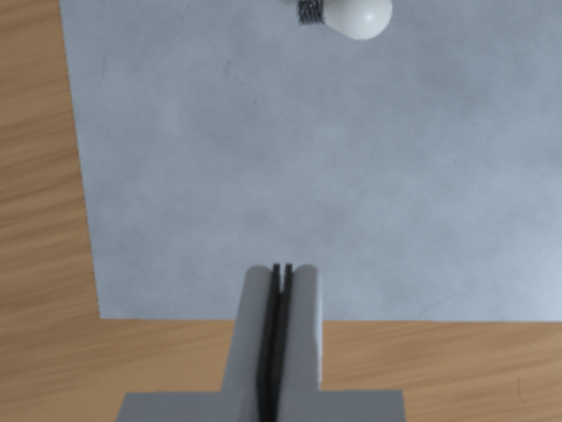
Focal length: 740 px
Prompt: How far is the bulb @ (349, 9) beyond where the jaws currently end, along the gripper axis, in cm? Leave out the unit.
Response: 25.5

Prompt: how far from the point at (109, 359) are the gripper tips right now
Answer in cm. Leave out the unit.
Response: 36.6

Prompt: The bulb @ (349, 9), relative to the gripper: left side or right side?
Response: right

